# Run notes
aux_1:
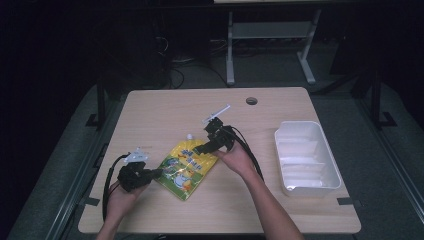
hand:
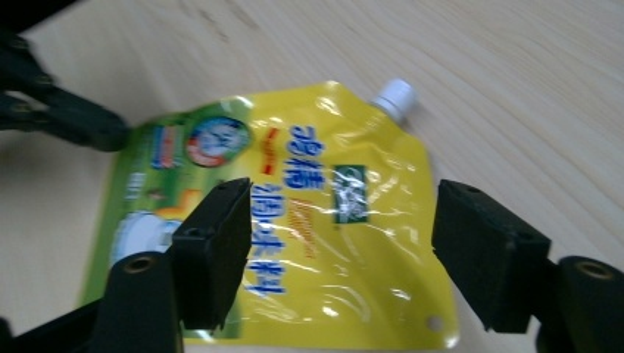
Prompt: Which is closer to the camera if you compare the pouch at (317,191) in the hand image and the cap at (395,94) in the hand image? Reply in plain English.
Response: Between the pouch at (317,191) in the hand image and the cap at (395,94) in the hand image, the one more in the foreground is the pouch.

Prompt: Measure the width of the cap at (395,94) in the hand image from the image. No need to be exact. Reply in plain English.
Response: To fit around the cap at (395,94) in the hand image, the fingers should spread 2cm.

